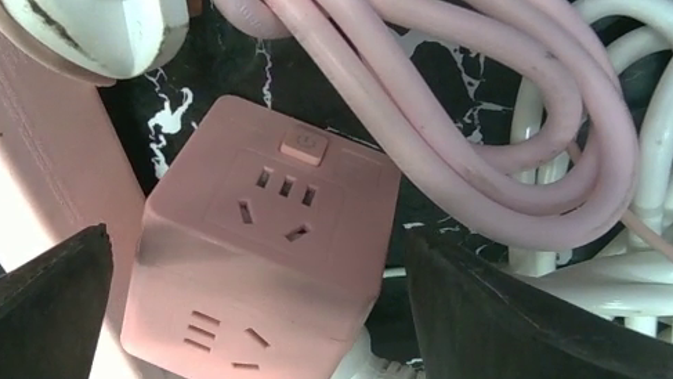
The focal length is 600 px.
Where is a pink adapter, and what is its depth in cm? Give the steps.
Location: (270, 204)
Edges: (145, 213), (373, 301)
Size in pixels = sqrt((373 - 145)^2 + (301 - 213)^2) = 244 px
Physical size ≈ 5.7 cm
Depth = focal length * physical size / size in pixels = 600 * 5.7 / 244 = 14.0 cm
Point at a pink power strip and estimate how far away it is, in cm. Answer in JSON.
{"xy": [8, 126], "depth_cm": 14.8}
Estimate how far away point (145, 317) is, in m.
0.159
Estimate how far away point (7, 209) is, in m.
0.158
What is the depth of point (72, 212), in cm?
16.9
